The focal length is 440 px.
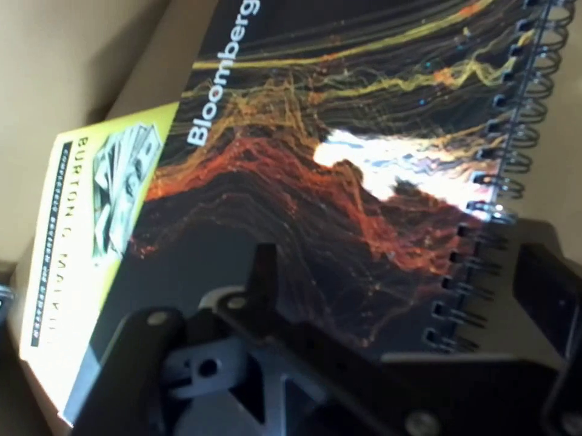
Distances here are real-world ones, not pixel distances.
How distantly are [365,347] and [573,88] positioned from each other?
0.148 m

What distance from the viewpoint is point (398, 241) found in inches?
5.85

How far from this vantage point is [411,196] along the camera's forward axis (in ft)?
0.488

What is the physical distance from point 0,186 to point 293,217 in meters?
0.312

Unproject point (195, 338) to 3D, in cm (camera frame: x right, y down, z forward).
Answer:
(-2.3, 3.0, 11.2)

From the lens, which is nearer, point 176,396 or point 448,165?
point 176,396

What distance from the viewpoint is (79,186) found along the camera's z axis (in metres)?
0.267

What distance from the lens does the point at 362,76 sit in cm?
16.8

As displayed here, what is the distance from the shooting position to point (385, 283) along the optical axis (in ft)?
0.489

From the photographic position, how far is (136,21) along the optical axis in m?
0.377

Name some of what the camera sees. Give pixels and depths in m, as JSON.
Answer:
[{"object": "black book", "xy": [301, 181], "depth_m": 0.174}, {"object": "yellow book", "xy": [77, 241], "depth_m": 0.257}]

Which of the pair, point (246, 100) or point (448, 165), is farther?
point (246, 100)

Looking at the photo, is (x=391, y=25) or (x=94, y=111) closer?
(x=391, y=25)

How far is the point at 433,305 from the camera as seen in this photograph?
13.9 centimetres

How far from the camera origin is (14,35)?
1.075 ft

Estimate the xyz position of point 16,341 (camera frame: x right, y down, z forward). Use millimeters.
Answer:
(-231, 105, 391)

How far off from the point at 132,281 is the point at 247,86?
0.106m

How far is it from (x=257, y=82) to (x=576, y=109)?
14.0 cm
